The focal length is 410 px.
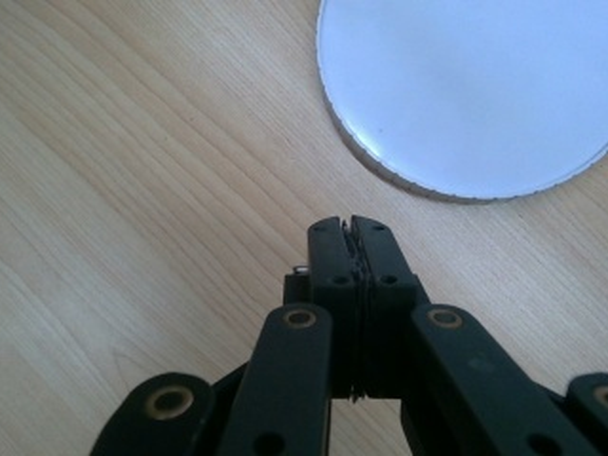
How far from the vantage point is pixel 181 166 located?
0.232 metres

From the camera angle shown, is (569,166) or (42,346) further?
(42,346)

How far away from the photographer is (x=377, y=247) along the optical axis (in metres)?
0.096

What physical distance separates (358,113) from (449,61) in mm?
54

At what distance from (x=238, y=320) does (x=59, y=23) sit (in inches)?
8.06

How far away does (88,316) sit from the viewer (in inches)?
9.13

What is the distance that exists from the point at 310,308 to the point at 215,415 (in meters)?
0.027

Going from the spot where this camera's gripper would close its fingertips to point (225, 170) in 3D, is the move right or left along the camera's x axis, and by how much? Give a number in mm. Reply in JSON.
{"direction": "left", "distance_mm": 54}

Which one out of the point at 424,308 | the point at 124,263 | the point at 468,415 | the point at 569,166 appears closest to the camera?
the point at 468,415

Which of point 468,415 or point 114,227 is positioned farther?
point 114,227

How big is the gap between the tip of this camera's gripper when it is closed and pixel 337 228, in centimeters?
0.9

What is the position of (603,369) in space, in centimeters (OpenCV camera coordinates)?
(15.0, 7.1, 20.3)

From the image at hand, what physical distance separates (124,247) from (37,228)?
0.179 feet

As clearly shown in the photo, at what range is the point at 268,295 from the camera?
0.222 metres

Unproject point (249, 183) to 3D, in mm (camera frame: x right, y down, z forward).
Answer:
(-30, -25, 228)

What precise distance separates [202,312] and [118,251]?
59 mm

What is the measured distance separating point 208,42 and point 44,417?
0.752 feet

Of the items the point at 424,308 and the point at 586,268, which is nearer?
the point at 424,308

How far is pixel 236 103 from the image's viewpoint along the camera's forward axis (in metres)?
0.232

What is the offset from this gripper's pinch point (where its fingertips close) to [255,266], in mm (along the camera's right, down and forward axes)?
(-37, 15, 112)

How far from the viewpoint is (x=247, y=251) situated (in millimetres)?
225

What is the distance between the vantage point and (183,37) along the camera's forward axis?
0.238 meters

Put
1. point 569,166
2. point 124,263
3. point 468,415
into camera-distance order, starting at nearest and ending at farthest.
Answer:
point 468,415
point 569,166
point 124,263

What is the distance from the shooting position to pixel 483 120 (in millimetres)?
207

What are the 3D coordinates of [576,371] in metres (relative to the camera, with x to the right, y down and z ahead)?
(0.137, 0.072, 0.204)

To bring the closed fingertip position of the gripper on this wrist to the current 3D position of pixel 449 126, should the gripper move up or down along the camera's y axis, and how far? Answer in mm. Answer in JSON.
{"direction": "up", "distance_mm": 58}

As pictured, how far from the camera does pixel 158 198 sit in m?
0.232
